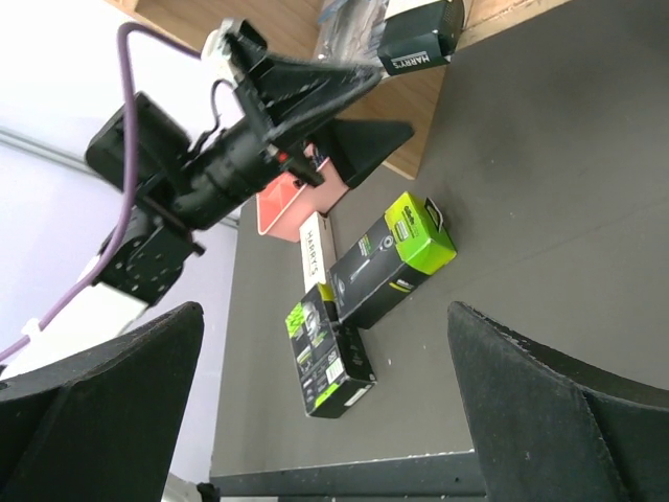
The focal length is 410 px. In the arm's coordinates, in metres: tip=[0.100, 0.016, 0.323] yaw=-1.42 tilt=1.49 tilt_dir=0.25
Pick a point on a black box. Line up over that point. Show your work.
Black box: pixel (421, 36)
Spot straight below the gripper: (648, 418)
Gap right in the image ≈ 0.024 m (measured parallel to the ground, though from here the point appears left of the landing spot)
Gap up in the image ≈ 0.222 m
Image right, in the arm's axes = (cos(yaw), sin(yaw)) = (cos(-1.42), sin(-1.42)) = (0.150, -0.989)
Image up, in the arm's axes = (-sin(yaw), cos(yaw)) = (0.989, 0.150)
Move = gap right * image right + gap up * image up = 0.024 * (0.150, -0.989) + 0.222 * (0.989, 0.150) = (0.223, 0.010) m
New position = tip + move = (0.100, 0.016) + (0.223, 0.010) = (0.323, 0.026) m
Distance to move = sqrt(0.223^2 + 0.010^2) = 0.223 m
Lined up already (within 0.02 m)? 0.223 >= 0.02, so no
